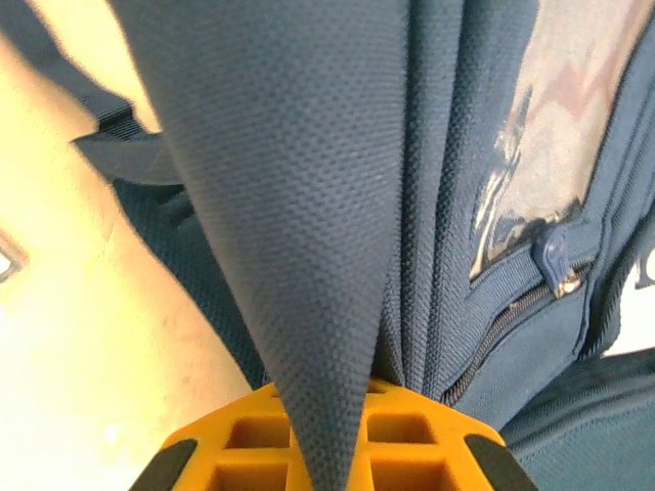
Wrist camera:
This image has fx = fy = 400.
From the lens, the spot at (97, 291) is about 21.4 cm away.
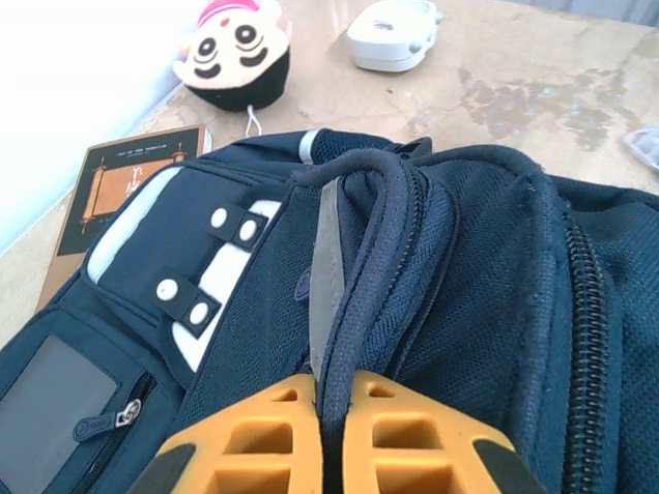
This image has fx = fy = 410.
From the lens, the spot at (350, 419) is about 6.9 cm away.
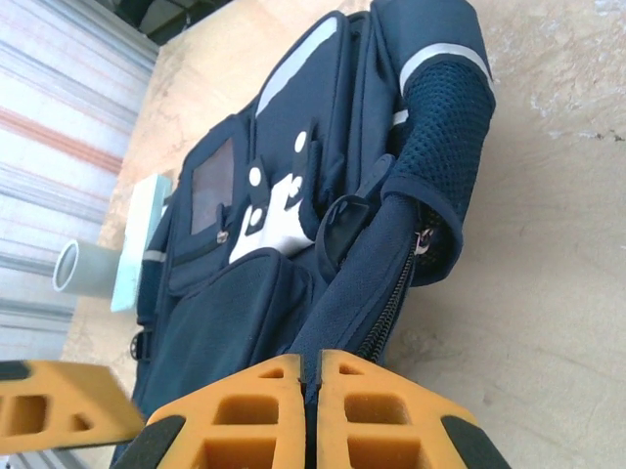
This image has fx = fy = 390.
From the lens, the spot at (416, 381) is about 25.9 cm away.
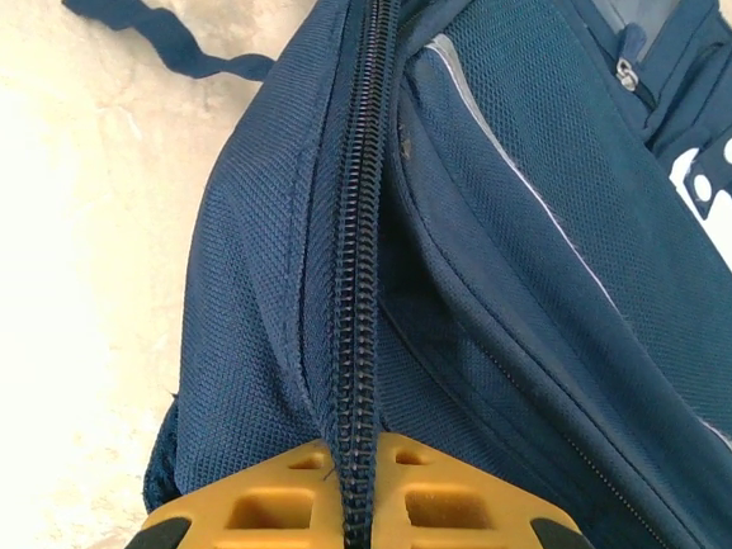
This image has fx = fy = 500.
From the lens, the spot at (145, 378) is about 26.0 cm away.
